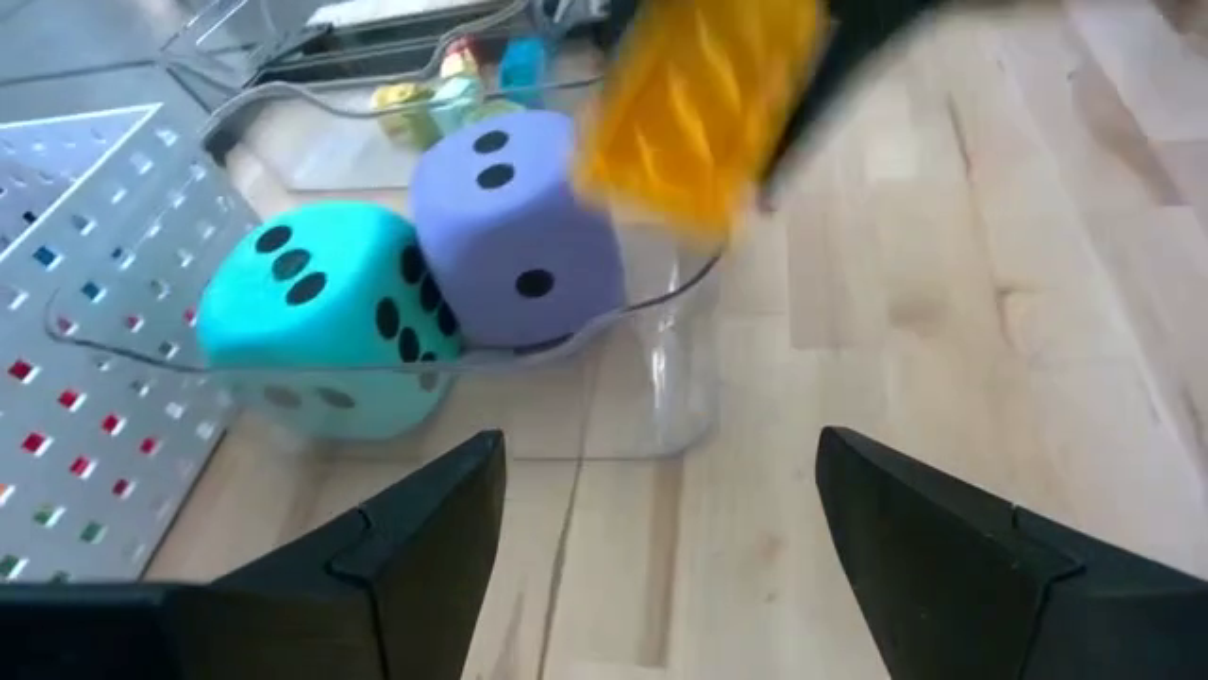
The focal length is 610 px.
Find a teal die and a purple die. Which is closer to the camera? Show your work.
Teal die: pixel (321, 305), depth ≈ 22.9 cm
Purple die: pixel (521, 252), depth ≈ 25.5 cm
Comparison: 22.9 < 25.5
Closer: teal die
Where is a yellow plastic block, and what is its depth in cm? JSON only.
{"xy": [714, 59], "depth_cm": 11.0}
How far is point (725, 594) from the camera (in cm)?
21.7
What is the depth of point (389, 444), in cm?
28.7
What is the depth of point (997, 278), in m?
0.275
